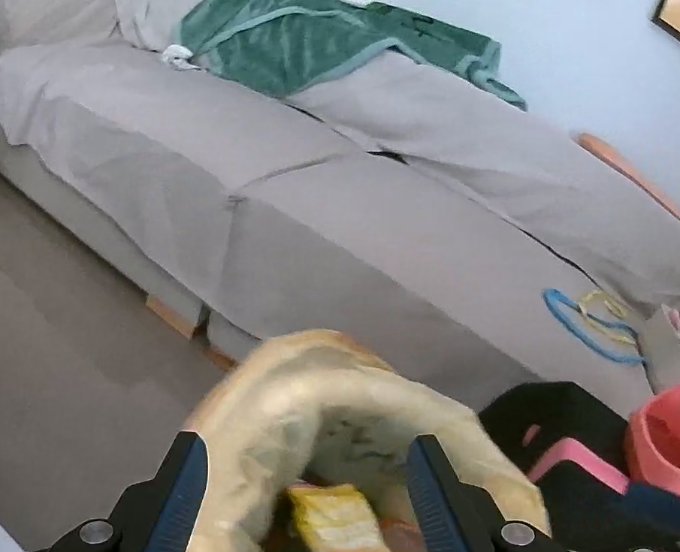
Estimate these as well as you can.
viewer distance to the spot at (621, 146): 117 cm
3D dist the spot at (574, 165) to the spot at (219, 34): 112 cm
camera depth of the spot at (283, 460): 27 cm
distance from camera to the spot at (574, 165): 110 cm
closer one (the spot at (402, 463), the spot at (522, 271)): the spot at (402, 463)
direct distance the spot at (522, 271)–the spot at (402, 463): 66 cm
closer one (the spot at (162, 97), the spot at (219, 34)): the spot at (162, 97)
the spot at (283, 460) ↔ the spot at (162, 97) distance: 96 cm
